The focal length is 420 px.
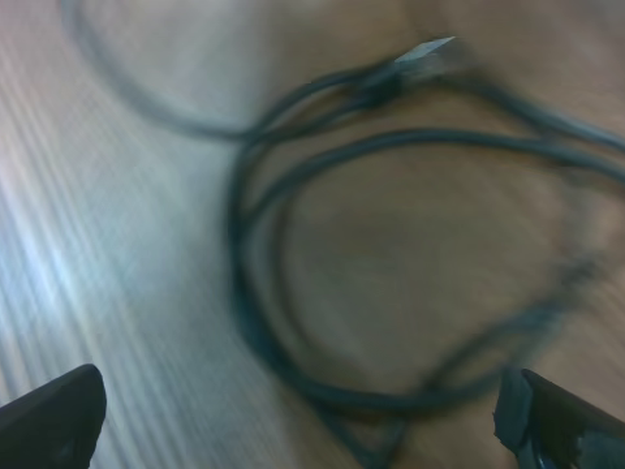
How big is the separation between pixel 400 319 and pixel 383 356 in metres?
0.012

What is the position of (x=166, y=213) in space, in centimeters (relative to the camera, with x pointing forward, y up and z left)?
(15.5, 0.8, 5.4)

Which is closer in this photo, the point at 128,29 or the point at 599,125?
the point at 599,125

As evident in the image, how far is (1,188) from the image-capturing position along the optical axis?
0.174 meters

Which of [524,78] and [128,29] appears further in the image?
[128,29]

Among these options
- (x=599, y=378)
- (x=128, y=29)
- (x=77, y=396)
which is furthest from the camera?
(x=128, y=29)

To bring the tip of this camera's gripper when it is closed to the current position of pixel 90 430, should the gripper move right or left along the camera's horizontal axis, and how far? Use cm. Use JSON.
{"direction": "left", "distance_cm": 4.6}

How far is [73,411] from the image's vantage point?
0.267 ft

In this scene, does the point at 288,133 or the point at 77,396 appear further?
the point at 288,133

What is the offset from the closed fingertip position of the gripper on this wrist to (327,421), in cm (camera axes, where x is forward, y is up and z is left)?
(2.9, -2.0, -0.6)

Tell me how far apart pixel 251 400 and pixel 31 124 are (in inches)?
6.02

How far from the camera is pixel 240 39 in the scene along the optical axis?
173 millimetres

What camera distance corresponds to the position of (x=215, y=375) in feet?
0.440

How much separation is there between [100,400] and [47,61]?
17.0 cm

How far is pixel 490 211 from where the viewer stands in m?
0.133

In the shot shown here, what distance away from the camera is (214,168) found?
0.157 meters

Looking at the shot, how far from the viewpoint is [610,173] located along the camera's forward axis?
0.129 meters

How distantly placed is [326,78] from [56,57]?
12.9 centimetres

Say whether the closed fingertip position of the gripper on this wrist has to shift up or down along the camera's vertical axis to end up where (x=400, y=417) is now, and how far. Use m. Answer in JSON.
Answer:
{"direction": "down", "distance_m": 0.018}

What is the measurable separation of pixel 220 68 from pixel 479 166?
0.352 feet

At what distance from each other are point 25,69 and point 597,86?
9.26 inches

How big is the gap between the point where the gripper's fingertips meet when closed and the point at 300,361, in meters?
0.036

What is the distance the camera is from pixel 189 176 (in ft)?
0.518

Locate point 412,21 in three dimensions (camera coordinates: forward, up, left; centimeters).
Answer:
(16.0, 8.1, -3.8)

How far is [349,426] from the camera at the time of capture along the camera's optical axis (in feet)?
0.402

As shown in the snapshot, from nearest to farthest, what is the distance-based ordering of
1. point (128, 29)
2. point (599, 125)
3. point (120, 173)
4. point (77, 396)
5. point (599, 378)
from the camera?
point (77, 396) < point (599, 378) < point (599, 125) < point (120, 173) < point (128, 29)

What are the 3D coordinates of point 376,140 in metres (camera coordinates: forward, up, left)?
(0.148, 0.033, -0.022)
